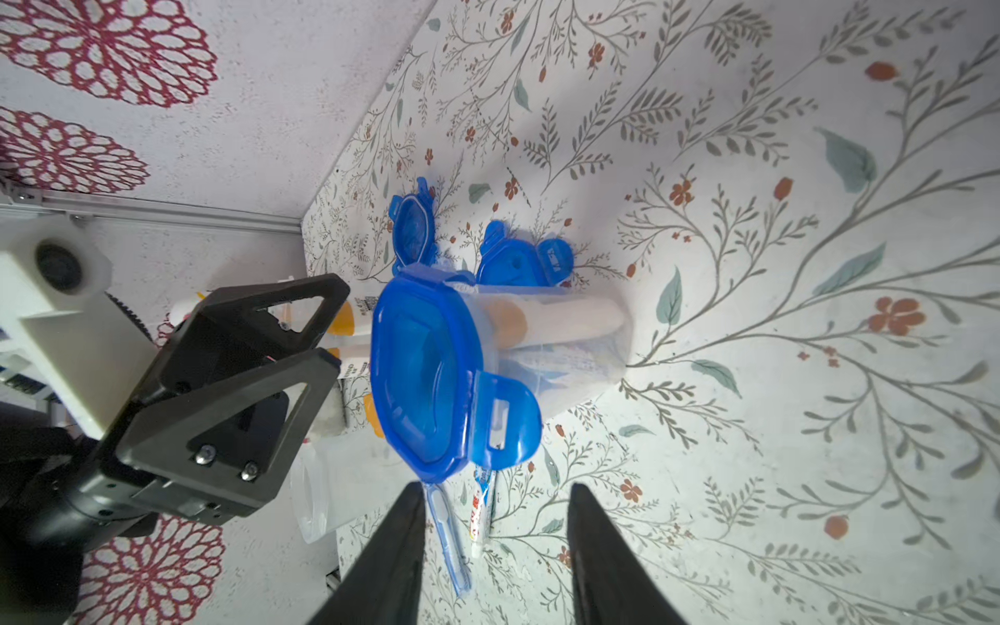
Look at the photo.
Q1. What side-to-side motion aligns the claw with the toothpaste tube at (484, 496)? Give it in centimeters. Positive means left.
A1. 1.3

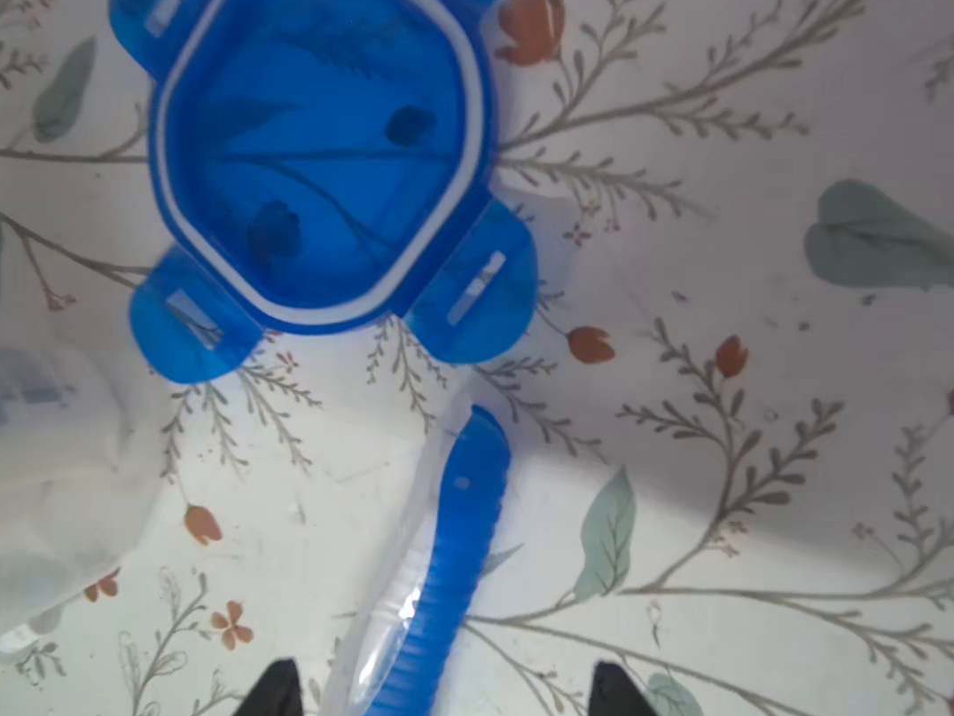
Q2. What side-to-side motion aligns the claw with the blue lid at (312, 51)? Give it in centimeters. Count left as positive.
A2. 3.3

